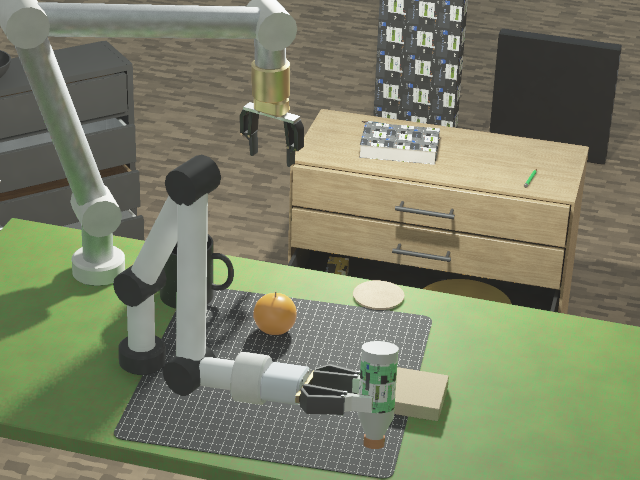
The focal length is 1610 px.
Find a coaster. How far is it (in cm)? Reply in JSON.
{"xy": [378, 295], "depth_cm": 269.0}
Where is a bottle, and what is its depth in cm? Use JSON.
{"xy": [379, 388], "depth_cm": 222.6}
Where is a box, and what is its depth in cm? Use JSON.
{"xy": [420, 393], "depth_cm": 242.1}
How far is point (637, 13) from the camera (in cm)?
591.1
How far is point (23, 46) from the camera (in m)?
2.440
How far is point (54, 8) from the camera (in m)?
2.456
